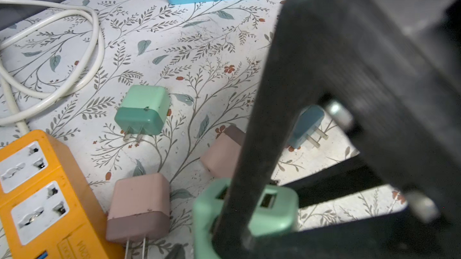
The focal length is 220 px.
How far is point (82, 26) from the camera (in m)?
0.336
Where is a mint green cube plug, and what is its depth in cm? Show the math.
Position in the image: (145, 104)
Edge pixels: (141, 134), (143, 85)
Size in the image = sqrt((143 - 141)^2 + (134 - 85)^2) = 49 px
Physical size ≈ 5.0 cm
Distance = focal length * physical size / size in the image = 220 * 5.0 / 49 = 22.4 cm
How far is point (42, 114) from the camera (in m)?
0.252
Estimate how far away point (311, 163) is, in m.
0.214
